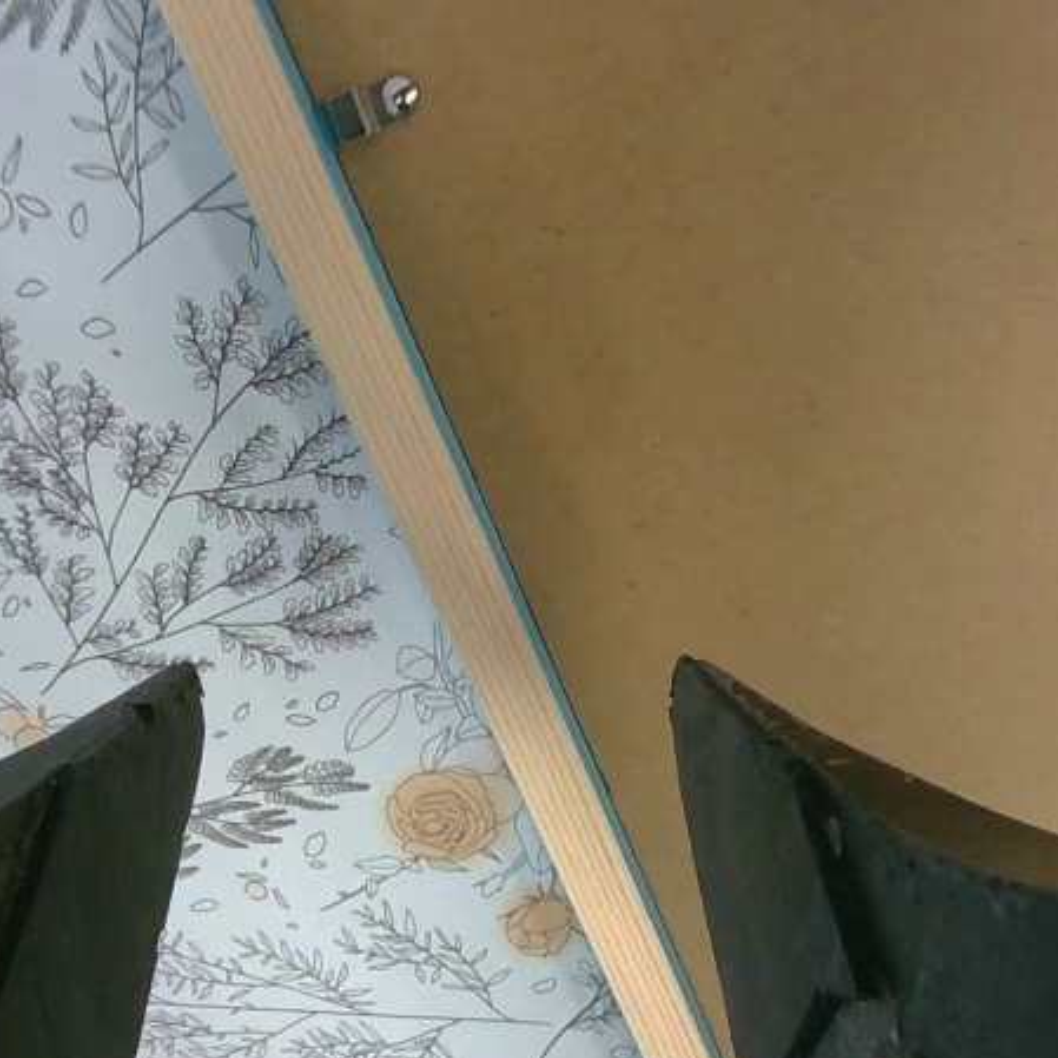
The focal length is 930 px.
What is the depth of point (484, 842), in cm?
22.3
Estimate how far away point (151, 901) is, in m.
0.122
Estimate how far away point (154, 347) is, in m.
0.187
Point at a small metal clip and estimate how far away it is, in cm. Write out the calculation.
Pixel: (364, 111)
Edges: (327, 128), (416, 84)
Apparent size = √((416 − 327)² + (128 − 84)²) = 99 px
True size ≈ 1.7 cm
Depth = focal length × true size ÷ apparent size = 930 × 1.7 ÷ 99 = 16.0 cm
